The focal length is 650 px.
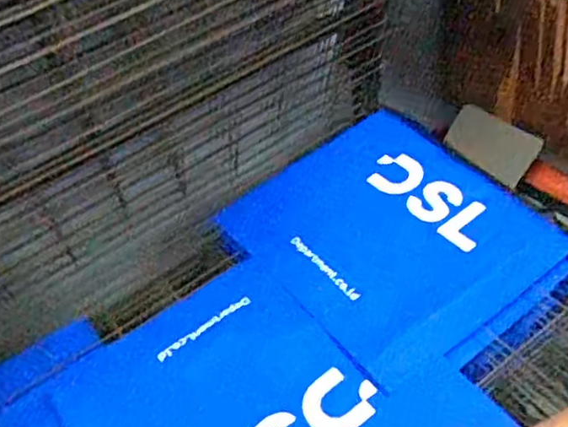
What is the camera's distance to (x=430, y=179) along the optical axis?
1071 millimetres

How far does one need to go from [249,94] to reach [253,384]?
0.474 metres

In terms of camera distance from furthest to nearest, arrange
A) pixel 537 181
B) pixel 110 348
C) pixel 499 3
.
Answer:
1. pixel 537 181
2. pixel 499 3
3. pixel 110 348

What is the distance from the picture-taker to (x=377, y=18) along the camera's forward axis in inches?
41.29

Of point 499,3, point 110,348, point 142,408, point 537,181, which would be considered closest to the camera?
point 142,408

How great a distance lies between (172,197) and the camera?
110.9 cm

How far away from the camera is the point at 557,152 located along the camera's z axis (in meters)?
1.300

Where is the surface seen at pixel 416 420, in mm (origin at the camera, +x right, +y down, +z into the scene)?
(168, 261, 816)

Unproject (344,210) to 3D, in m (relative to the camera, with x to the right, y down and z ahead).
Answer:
(0.098, -0.005, 1.046)

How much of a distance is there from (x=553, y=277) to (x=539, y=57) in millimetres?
463

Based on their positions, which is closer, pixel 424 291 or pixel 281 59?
pixel 424 291

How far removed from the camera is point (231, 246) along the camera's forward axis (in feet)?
3.543

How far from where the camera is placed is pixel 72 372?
96.9 cm

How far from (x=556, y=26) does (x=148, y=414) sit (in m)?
0.930

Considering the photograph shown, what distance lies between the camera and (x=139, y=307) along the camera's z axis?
1107 millimetres

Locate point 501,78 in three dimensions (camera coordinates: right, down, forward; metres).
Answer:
(0.420, -0.260, 1.248)

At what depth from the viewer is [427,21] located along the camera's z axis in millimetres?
1116

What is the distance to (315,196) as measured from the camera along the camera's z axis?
109.0 centimetres

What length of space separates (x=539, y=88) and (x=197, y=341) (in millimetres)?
804

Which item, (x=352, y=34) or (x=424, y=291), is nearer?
(x=424, y=291)

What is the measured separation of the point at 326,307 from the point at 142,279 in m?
0.353

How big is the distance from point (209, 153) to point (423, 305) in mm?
439

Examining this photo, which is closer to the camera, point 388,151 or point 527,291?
point 527,291
